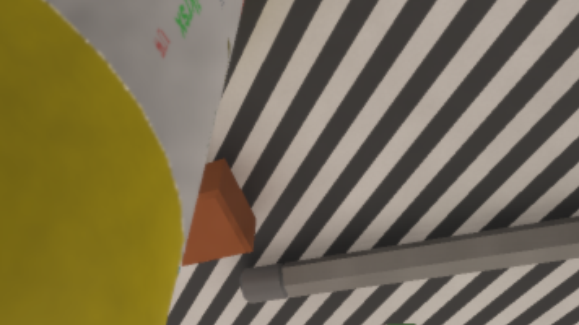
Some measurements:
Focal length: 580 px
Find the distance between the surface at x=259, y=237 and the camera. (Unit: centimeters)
15.7
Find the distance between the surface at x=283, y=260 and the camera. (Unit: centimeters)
16.2
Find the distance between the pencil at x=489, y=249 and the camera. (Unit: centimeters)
14.5
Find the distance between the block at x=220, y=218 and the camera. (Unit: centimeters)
13.4
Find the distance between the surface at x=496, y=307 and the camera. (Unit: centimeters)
17.0
